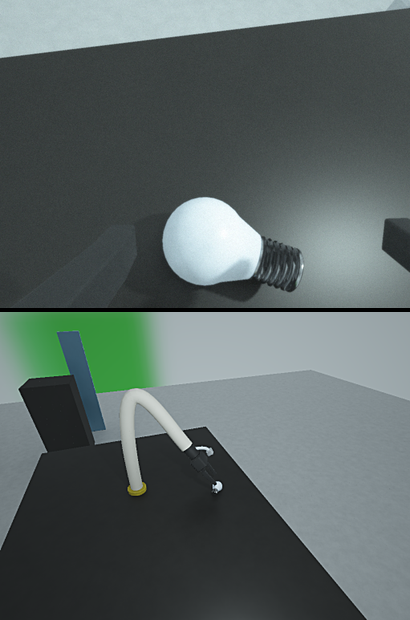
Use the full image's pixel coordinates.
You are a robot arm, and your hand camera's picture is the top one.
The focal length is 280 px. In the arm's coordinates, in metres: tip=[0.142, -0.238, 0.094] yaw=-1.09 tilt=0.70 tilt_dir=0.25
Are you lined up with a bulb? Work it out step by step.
Bulb: pixel (226, 248)
Where the gripper would land, going straight down: (235, 251)
Error right in the picture ≈ -0.005 m
Error up in the picture ≈ 0.001 m
Picture right, in the arm's axes = (cos(yaw), sin(yaw)) = (cos(-1.09), sin(-1.09)) = (0.462, -0.887)
Picture up, in the arm's axes = (-sin(yaw), cos(yaw)) = (0.887, 0.462)
Move = error right × picture right + error up × picture up = -0.005 × (0.462, -0.887) + 0.001 × (0.887, 0.462) = (-0.001, 0.005) m
Goal = tip + move = (0.142, -0.238) + (-0.001, 0.005) = (0.141, -0.233) m
Length of the move = √((-0.001)² + 0.005²) = 0.005 m
Lined up (within 0.02 m)? 0.005 < 0.02, so yes
